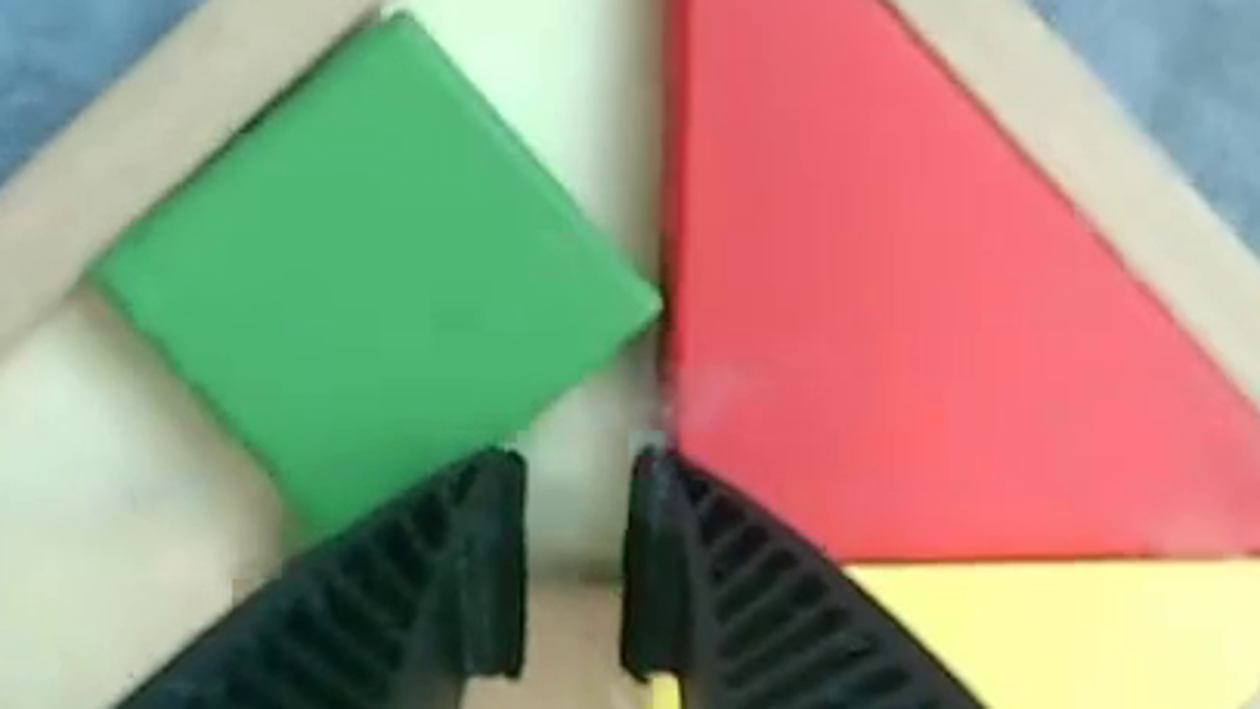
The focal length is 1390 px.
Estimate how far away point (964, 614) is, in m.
0.128
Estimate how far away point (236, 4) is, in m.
0.120
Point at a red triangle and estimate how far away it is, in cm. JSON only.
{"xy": [921, 267], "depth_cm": 12.8}
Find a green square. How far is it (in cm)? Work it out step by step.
Position in the image: (379, 267)
Endpoints: (214, 414), (534, 154)
Size in the image = sqrt((534 - 214)^2 + (414 - 154)^2) = 412 px
Physical size ≈ 3.5 cm
Distance = focal length * physical size / size in the image = 1390 * 3.5 / 412 = 11.8 cm
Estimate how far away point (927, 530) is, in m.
0.128
